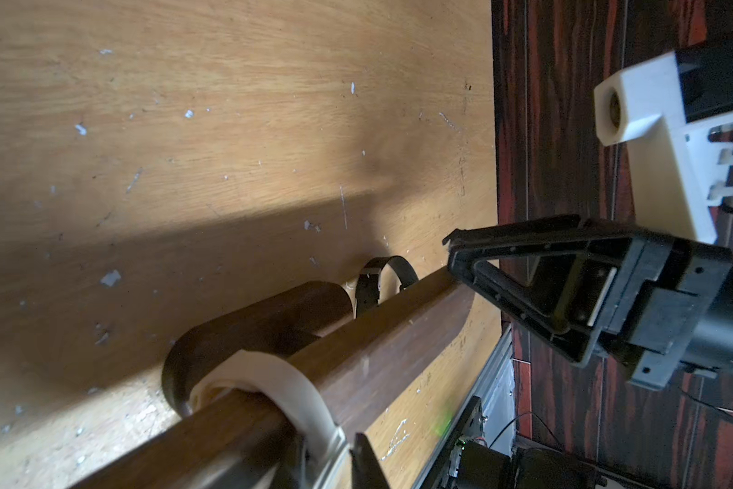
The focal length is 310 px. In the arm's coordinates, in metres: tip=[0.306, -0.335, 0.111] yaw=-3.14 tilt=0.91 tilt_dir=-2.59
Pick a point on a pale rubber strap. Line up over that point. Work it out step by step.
Pale rubber strap: pixel (256, 372)
Where the gripper would land: (323, 448)
Error right in the picture ≈ -0.013 m
Error up in the picture ≈ 0.022 m
Picture right, in the arm's axes = (cos(yaw), sin(yaw)) = (cos(-3.14), sin(-3.14)) = (-1.000, -0.002)
Picture up, in the arm's axes = (-sin(yaw), cos(yaw)) = (0.002, -1.000)
Move = error right · picture right + error up · picture up = -0.013 · (-1.000, -0.002) + 0.022 · (0.002, -1.000) = (0.013, -0.022) m
Goal = tip + move = (0.306, -0.335) + (0.013, -0.022) = (0.319, -0.357) m
Distance to move = √(0.013² + (-0.022)²) = 0.026 m
Lined up before moving (within 0.02 m)? 0.026 ≥ 0.02, so no
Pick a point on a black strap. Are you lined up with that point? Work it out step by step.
Black strap: pixel (369, 277)
Where the gripper would land: (323, 448)
Error right in the picture ≈ 0.145 m
Error up in the picture ≈ 0.042 m
Picture right, in the arm's axes = (cos(yaw), sin(yaw)) = (cos(-3.14), sin(-3.14)) = (-1.000, -0.002)
Picture up, in the arm's axes = (-sin(yaw), cos(yaw)) = (0.002, -1.000)
Move = error right · picture right + error up · picture up = 0.145 · (-1.000, -0.002) + 0.042 · (0.002, -1.000) = (-0.145, -0.042) m
Goal = tip + move = (0.306, -0.335) + (-0.145, -0.042) = (0.161, -0.377) m
Distance to move = √((-0.145)² + (-0.042)²) = 0.151 m
Lined up (within 0.02 m)? 0.151 ≥ 0.02, so no
